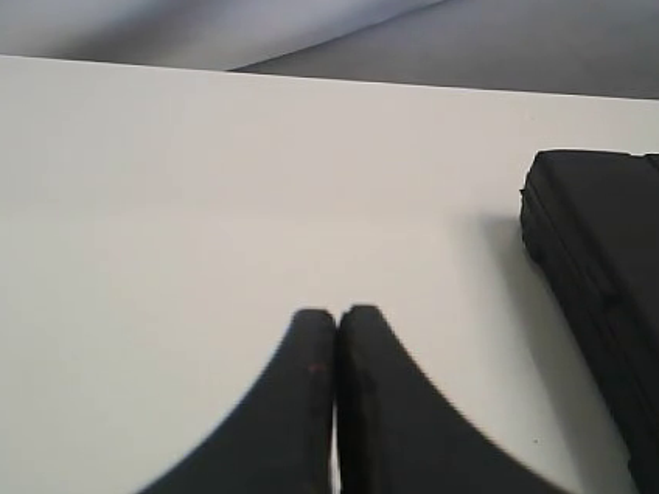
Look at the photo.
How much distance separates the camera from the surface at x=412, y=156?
Roughly 57.0cm.
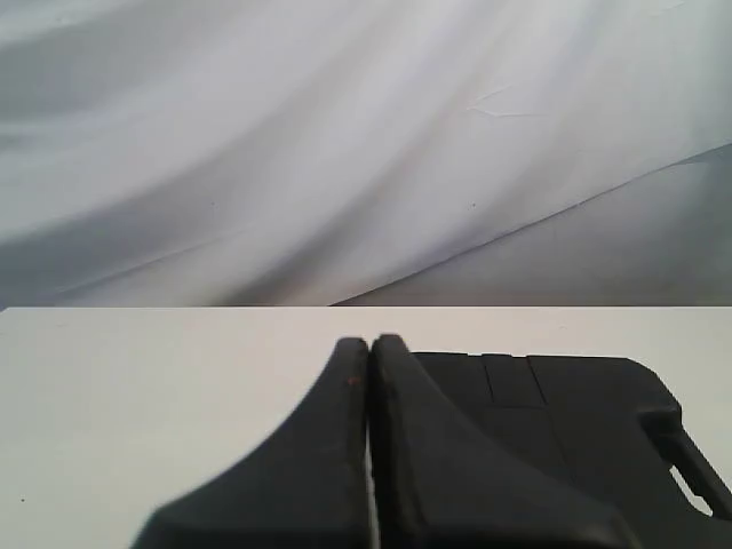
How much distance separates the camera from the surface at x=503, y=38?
Roughly 87.5cm.
